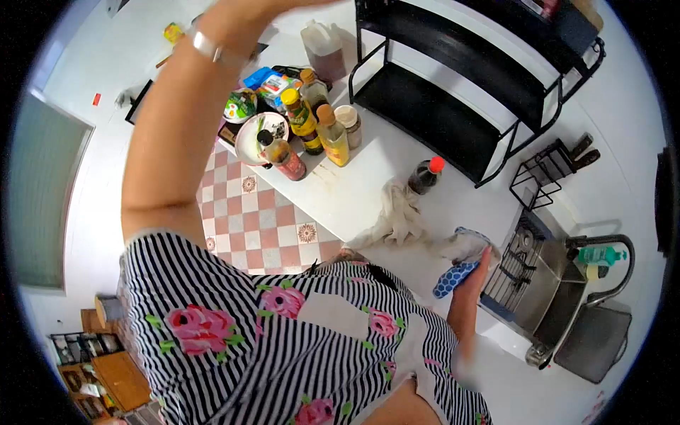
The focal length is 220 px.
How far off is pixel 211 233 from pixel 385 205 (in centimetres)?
154.6

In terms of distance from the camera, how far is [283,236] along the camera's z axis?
1.48 meters

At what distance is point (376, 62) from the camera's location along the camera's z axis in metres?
0.67

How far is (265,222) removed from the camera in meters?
1.50

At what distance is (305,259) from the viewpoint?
1418 mm

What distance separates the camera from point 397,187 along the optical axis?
0.60 m

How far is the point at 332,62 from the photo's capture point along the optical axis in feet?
2.02

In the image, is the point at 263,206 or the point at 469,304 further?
the point at 263,206

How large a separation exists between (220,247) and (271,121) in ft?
4.33

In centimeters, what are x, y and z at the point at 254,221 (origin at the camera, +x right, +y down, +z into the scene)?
(-64.1, 15.0, 151.9)

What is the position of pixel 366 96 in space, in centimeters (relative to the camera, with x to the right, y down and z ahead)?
(9.0, -36.2, 68.9)

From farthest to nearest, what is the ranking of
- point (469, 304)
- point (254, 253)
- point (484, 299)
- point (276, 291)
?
point (254, 253), point (484, 299), point (469, 304), point (276, 291)

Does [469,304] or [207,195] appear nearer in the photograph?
[469,304]

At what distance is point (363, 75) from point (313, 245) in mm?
1099

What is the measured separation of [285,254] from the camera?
1464mm

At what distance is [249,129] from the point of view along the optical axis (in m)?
0.61

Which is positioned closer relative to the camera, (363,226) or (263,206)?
(363,226)

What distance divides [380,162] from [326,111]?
29.3 cm

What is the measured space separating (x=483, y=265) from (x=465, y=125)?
18.90 inches

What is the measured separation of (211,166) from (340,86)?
1.49 metres

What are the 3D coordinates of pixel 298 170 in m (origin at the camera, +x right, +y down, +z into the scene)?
(-0.116, -0.085, 0.585)

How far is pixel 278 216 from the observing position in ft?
4.97

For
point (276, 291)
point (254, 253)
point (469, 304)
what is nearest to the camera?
point (276, 291)
